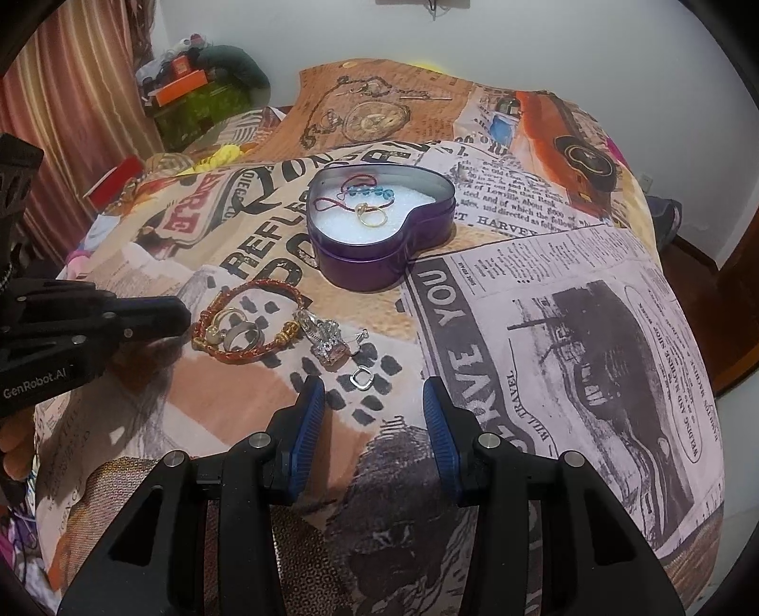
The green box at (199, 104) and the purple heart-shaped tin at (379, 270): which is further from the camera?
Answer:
the green box
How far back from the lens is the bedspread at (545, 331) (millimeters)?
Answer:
139 mm
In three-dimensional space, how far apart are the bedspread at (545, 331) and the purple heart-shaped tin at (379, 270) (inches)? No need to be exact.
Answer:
4 in
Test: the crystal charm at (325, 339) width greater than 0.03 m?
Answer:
nope
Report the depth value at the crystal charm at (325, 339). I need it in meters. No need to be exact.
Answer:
0.15 m
